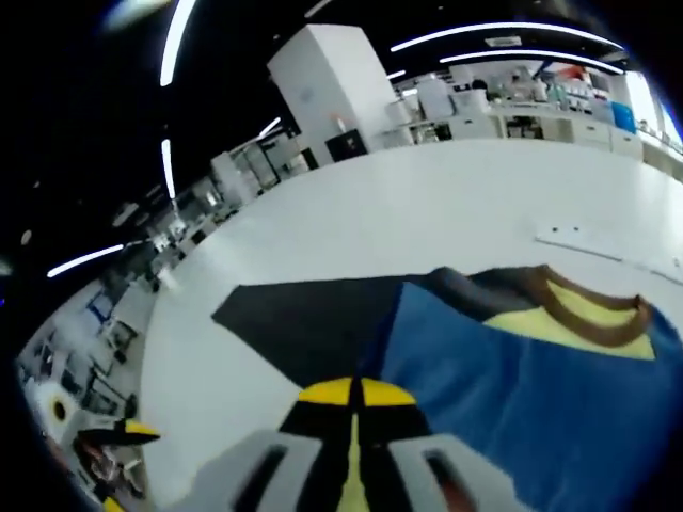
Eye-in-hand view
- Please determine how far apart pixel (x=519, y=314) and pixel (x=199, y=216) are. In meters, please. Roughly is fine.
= 5.77
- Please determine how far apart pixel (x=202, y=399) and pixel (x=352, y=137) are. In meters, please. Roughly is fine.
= 2.48
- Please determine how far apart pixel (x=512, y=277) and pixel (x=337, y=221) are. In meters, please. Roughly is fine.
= 0.32
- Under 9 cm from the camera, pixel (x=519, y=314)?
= no
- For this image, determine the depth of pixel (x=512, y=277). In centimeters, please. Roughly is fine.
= 16
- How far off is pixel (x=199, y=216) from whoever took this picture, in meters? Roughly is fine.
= 4.29
